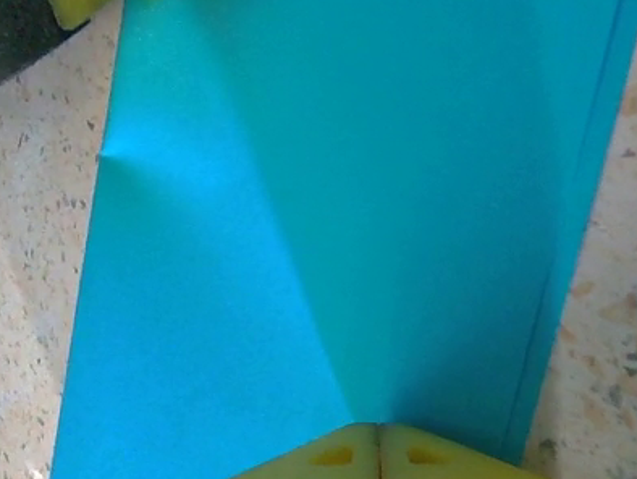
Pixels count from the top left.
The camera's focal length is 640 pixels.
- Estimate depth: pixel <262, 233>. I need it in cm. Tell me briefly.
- The distance from the camera to pixel <262, 233> is 10.5 centimetres.
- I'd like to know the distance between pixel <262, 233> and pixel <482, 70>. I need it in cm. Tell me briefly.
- The vector from pixel <262, 233> to pixel <482, 70> has a length of 4.7 centimetres.
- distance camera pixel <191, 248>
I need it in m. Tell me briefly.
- From where the picture was taken, pixel <191, 248> is about 0.120 metres away.
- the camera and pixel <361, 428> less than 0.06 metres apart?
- No
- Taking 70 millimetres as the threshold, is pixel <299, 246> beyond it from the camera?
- Yes
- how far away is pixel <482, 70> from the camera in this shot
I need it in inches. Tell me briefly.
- Pixel <482, 70> is at a depth of 2.9 inches.
